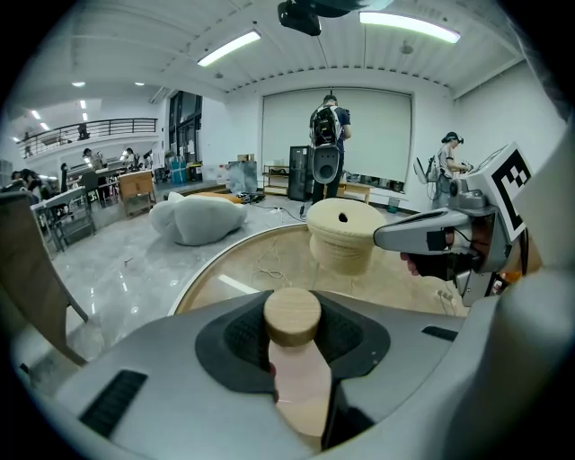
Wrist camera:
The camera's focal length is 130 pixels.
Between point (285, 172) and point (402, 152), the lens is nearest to point (402, 152).
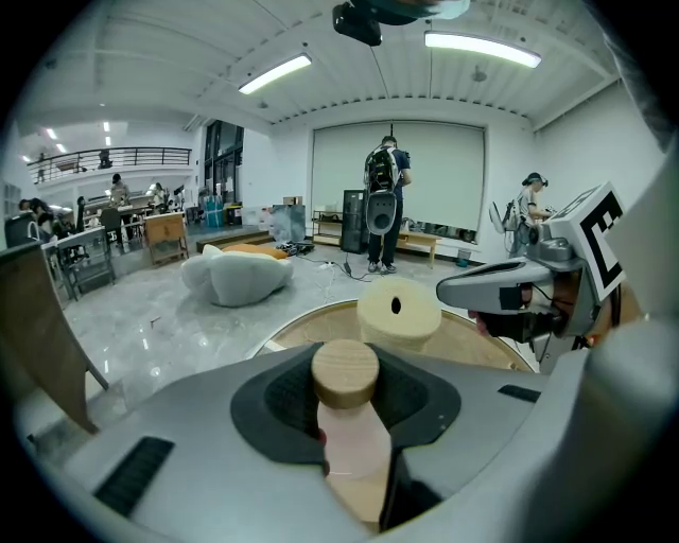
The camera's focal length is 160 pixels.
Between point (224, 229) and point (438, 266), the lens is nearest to point (438, 266).
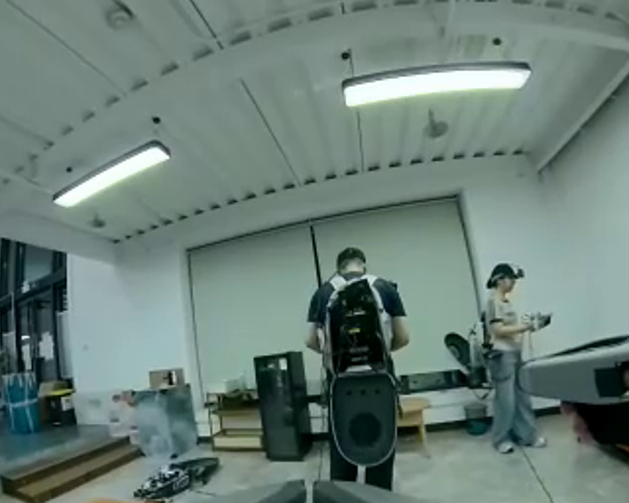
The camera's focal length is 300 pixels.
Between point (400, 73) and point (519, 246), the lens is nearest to point (400, 73).
